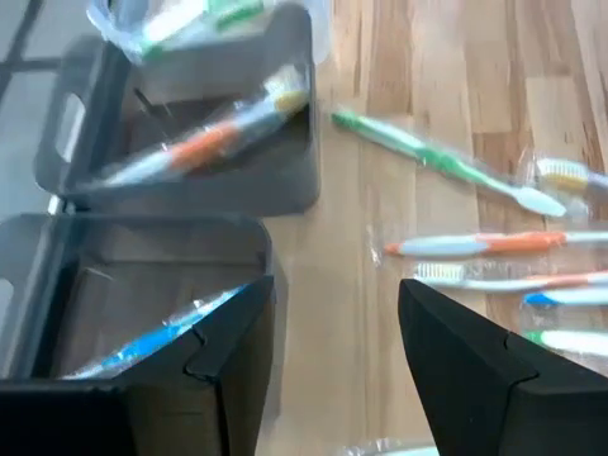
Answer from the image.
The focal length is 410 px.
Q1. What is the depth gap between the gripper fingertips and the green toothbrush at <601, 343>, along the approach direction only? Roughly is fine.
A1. Around 5 inches forward.

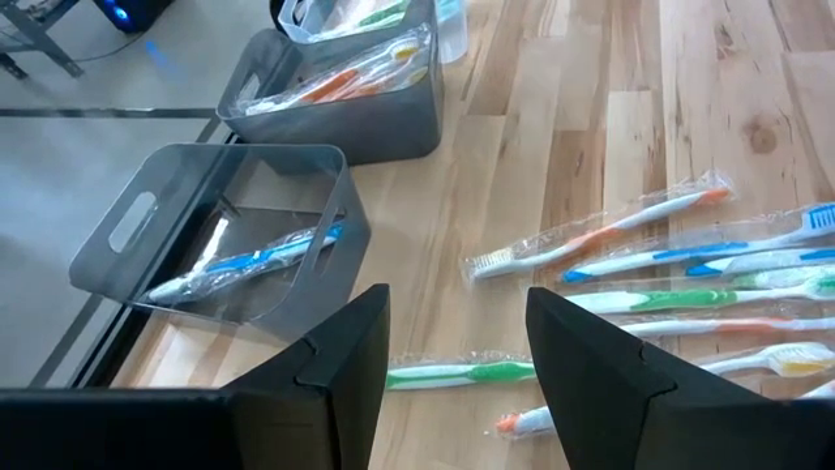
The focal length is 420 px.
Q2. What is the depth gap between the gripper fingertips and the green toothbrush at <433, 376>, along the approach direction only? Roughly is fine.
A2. Around 5 inches forward.

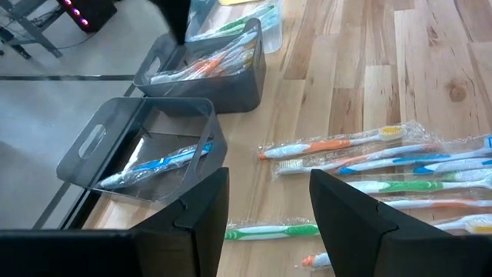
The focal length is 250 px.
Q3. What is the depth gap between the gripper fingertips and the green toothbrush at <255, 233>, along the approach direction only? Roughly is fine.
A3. Around 5 inches forward.

